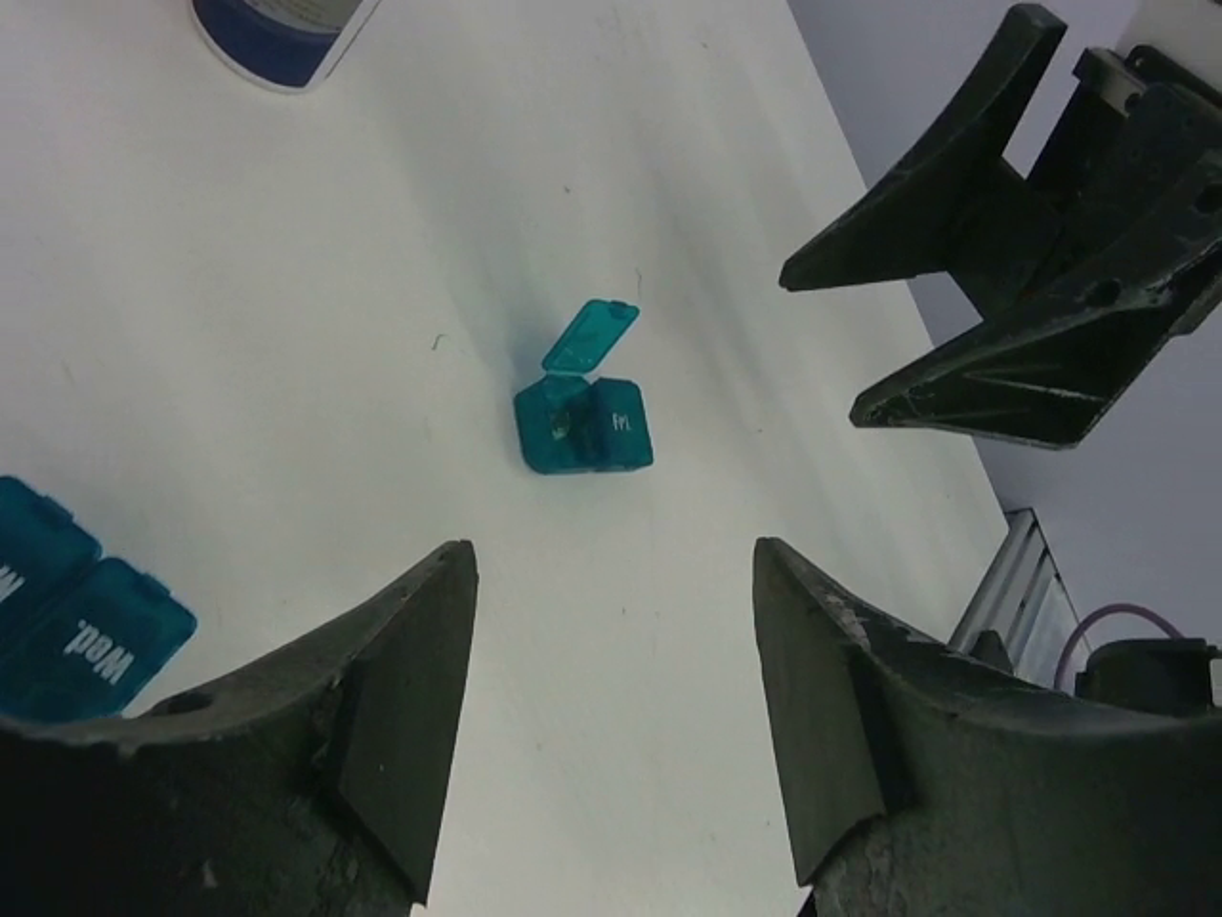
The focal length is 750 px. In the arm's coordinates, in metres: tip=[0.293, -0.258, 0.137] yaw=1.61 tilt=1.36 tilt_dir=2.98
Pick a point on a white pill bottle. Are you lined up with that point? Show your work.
White pill bottle: pixel (281, 42)
Going straight down, the gripper lands at: (344, 639)
Error right in the image ≈ -0.063 m
Error up in the image ≈ 0.187 m
Image right, in the arm's axes = (cos(yaw), sin(yaw)) = (cos(1.61), sin(1.61)) = (-0.039, 0.999)
Image up, in the arm's axes = (-sin(yaw), cos(yaw)) = (-0.999, -0.039)
Move = error right · image right + error up · image up = -0.063 · (-0.039, 0.999) + 0.187 · (-0.999, -0.039) = (-0.184, -0.070) m
Goal = tip + move = (0.293, -0.258) + (-0.184, -0.070) = (0.109, -0.328) m
Length of the move = √((-0.184)² + (-0.070)²) = 0.197 m
Lined up (within 0.02 m)? 0.197 ≥ 0.02, so no
